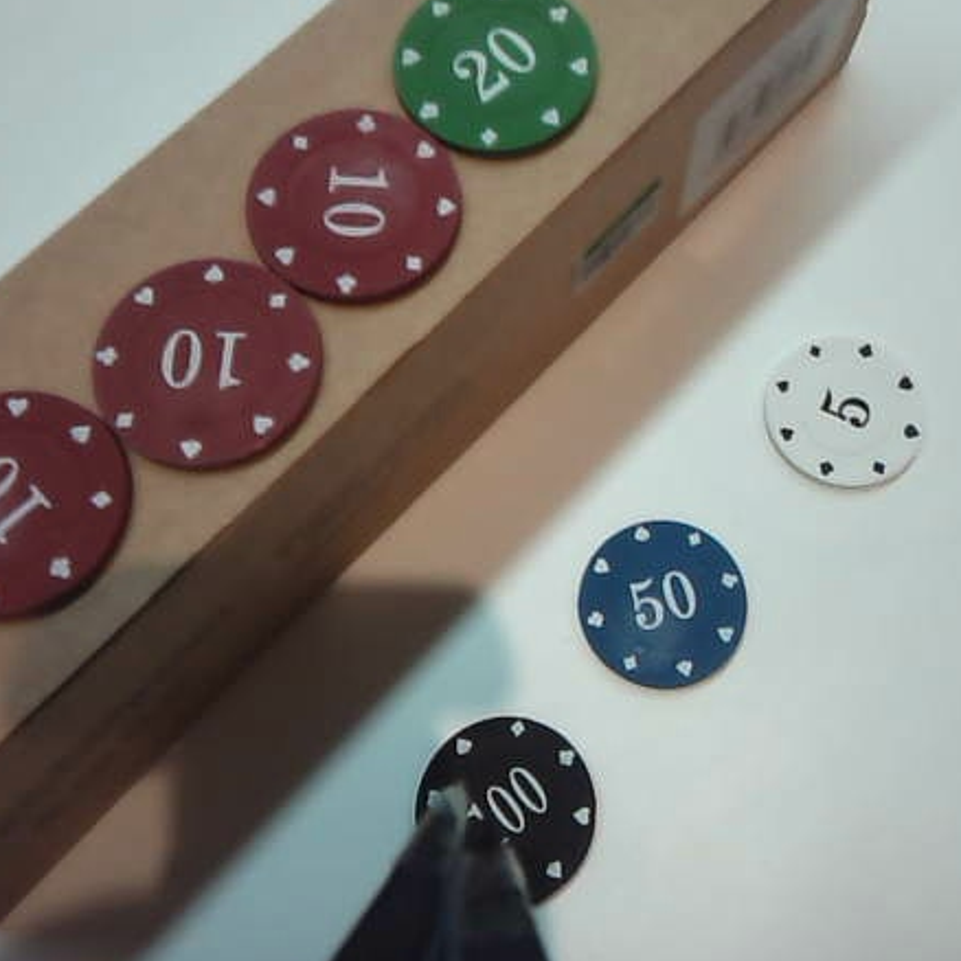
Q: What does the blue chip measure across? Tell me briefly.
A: Close to 3.9 cm.
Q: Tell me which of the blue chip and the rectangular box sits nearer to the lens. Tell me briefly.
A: The rectangular box, it seems.
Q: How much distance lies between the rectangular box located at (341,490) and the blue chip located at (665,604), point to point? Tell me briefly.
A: They're about 8.0 cm apart.
